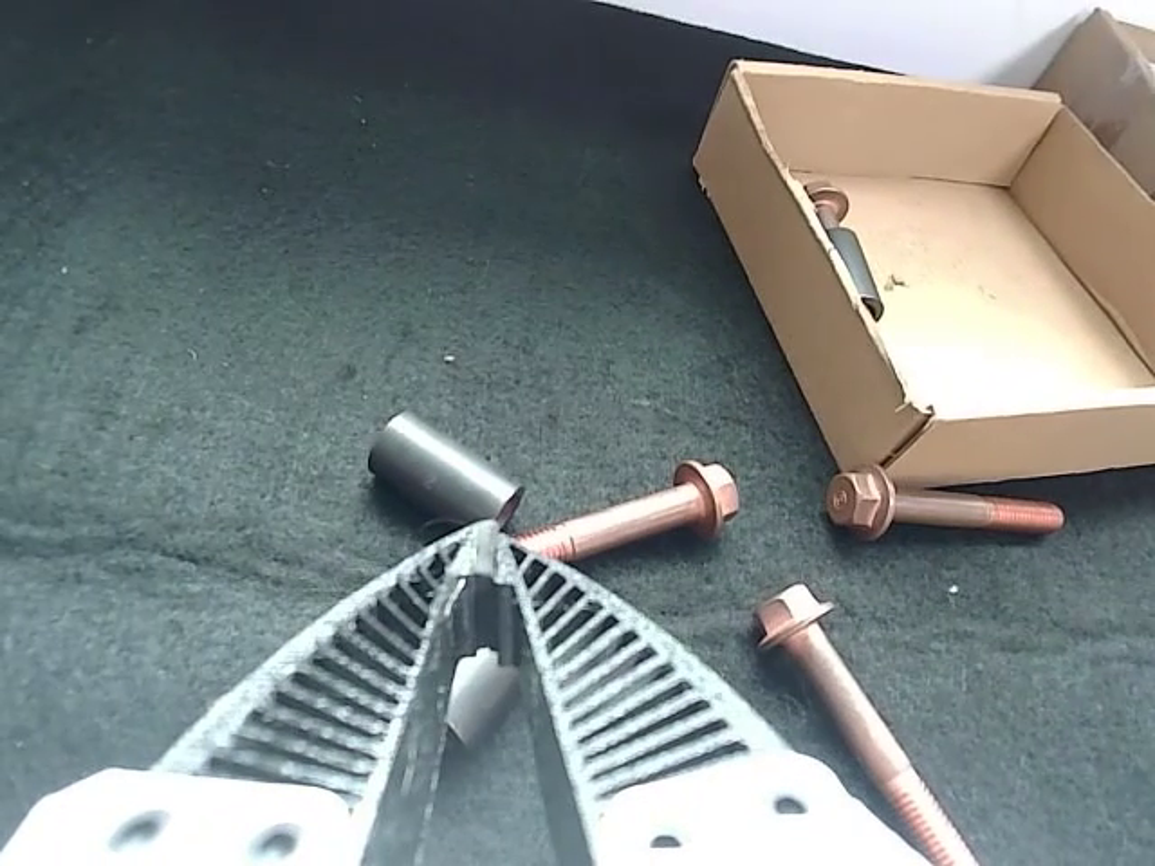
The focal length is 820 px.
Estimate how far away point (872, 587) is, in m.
0.209
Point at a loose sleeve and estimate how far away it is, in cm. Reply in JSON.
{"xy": [443, 473], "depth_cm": 17.9}
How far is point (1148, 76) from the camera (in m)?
0.321
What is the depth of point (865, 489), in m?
0.207
